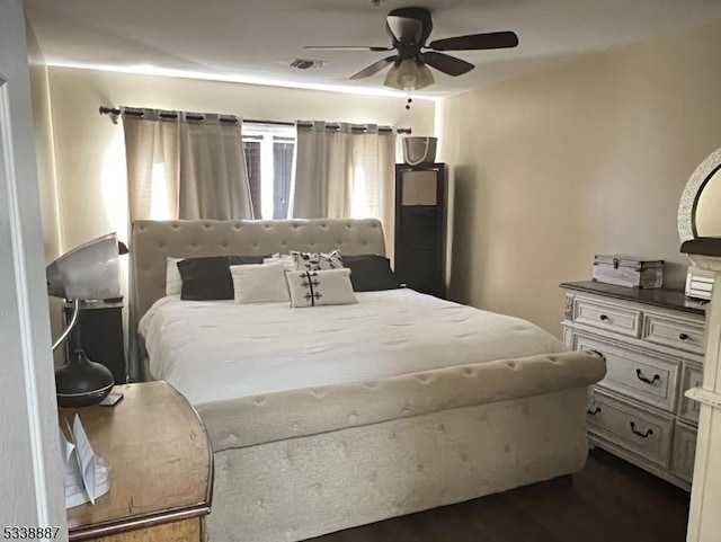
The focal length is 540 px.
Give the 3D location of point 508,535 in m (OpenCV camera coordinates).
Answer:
(0.64, 1.14, 2.30)

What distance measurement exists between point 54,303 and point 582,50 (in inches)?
144

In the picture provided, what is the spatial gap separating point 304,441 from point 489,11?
7.37 ft

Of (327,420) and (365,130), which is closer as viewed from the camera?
(327,420)

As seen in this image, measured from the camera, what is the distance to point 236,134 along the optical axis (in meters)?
4.42

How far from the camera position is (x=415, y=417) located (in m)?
2.35

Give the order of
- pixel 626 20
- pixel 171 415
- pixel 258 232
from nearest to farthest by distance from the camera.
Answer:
pixel 171 415
pixel 626 20
pixel 258 232

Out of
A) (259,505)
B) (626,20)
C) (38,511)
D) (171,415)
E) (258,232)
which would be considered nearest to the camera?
(38,511)

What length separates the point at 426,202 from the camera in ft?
15.6

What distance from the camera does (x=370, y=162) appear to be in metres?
4.96

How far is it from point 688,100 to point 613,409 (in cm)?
177

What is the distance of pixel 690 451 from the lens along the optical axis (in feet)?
8.43

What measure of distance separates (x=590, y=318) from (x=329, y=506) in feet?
6.14

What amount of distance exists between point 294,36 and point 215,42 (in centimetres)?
51

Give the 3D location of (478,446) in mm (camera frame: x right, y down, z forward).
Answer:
(541, 808, 2461)

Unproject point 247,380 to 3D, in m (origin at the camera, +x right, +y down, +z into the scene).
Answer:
(-0.47, 0.45, 2.21)

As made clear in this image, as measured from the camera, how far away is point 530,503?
2.56m

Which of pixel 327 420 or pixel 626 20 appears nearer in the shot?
pixel 327 420

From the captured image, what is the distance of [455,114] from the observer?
501 cm

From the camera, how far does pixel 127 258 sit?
4320 mm

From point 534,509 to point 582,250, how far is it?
1.87 metres

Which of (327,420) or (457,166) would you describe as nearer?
(327,420)

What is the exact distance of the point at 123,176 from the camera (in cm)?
423
